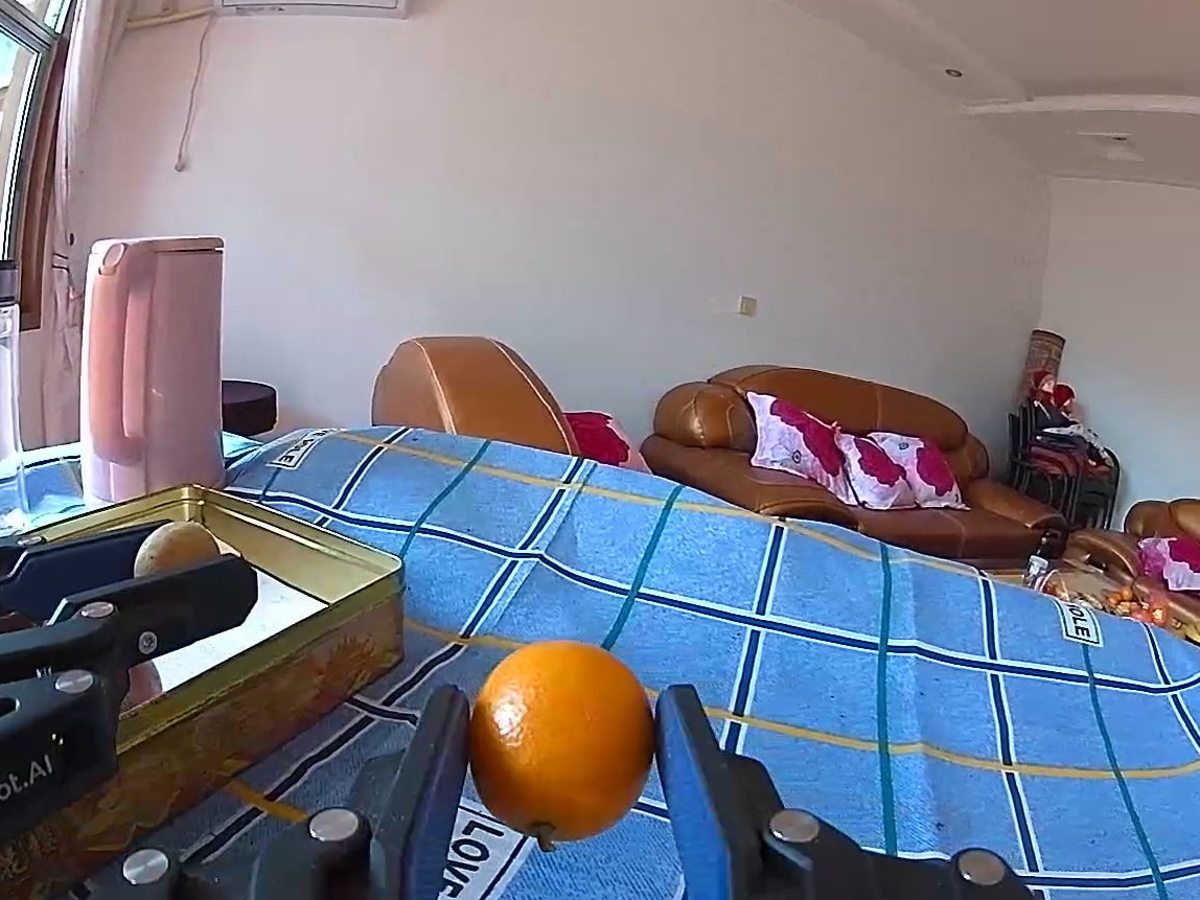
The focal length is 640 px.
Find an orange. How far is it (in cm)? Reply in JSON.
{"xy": [563, 740], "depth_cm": 10.7}
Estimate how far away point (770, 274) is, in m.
2.743
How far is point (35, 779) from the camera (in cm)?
6.6
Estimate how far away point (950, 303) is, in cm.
307.7
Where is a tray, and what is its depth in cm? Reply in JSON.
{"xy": [342, 613], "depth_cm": 26.5}
